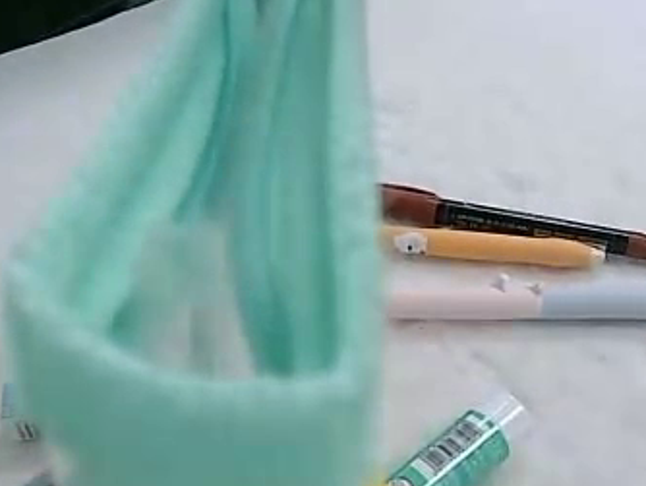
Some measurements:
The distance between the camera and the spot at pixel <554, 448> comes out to 294 mm.
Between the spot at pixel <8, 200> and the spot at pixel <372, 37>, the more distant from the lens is the spot at pixel <372, 37>.
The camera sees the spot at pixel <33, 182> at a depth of 407 mm.
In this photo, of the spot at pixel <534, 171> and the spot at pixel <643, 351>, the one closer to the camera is the spot at pixel <643, 351>.
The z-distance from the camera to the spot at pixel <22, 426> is 306 mm.
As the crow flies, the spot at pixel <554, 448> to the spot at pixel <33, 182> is 259 mm.
